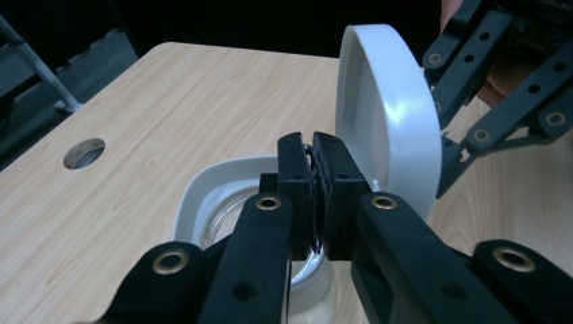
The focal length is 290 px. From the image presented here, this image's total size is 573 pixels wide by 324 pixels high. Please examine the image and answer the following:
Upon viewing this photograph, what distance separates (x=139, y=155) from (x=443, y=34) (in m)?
0.314

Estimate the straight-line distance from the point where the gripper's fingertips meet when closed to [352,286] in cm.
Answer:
13.4

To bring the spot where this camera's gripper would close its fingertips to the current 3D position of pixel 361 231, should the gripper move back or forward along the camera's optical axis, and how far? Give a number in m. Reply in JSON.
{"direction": "back", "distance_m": 0.038}

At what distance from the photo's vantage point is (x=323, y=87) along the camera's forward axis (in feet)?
1.197

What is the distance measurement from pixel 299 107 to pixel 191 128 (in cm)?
13.1

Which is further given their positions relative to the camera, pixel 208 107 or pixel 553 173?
pixel 208 107

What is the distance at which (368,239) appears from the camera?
2.81 inches

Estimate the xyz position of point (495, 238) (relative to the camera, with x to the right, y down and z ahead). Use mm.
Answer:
(157, 57, 220)

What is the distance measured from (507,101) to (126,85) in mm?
464

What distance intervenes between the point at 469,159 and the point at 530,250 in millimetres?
74

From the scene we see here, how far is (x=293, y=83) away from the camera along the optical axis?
14.92 inches

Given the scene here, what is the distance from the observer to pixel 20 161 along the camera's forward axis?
1.162 feet

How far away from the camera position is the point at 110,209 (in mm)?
289

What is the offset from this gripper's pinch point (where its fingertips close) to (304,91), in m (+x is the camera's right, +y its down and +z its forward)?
(0.013, -0.096, 0.251)

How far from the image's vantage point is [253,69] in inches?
16.22

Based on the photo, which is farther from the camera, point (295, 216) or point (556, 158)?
point (556, 158)

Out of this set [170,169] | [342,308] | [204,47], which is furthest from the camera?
[204,47]

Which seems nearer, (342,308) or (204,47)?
(342,308)

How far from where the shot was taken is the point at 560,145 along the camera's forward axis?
0.264 metres

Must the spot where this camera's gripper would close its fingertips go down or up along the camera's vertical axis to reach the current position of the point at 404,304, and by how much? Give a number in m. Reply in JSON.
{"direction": "down", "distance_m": 0.019}

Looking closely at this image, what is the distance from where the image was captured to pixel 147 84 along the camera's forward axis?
1.400 feet

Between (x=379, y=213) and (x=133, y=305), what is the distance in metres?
0.055

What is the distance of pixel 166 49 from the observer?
0.489 m

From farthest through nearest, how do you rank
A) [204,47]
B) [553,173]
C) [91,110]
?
[204,47] → [91,110] → [553,173]

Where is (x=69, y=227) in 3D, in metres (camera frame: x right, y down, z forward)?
(-0.210, 0.063, 0.281)

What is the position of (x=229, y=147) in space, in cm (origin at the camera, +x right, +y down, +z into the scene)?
(-6.3, -1.6, 32.1)

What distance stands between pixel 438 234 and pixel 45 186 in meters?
0.397
